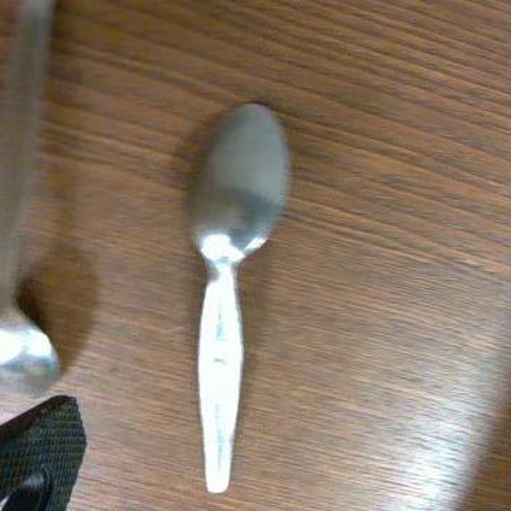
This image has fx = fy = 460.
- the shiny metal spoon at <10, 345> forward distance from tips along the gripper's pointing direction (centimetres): 3.9
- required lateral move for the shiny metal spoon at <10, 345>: left
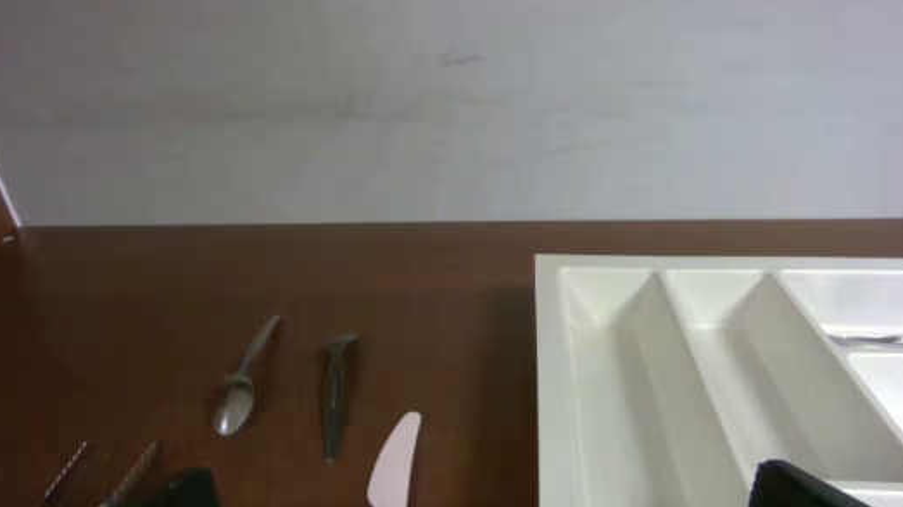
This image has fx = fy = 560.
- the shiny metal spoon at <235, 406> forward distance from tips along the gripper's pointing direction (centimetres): 21.7
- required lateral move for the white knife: left
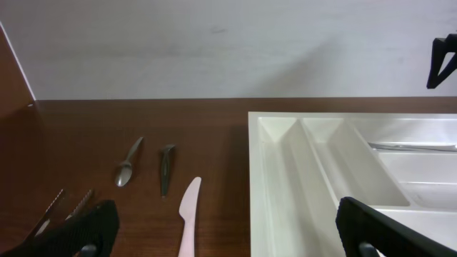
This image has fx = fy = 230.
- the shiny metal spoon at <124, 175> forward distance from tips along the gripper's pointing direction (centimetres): 21.5
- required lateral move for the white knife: left
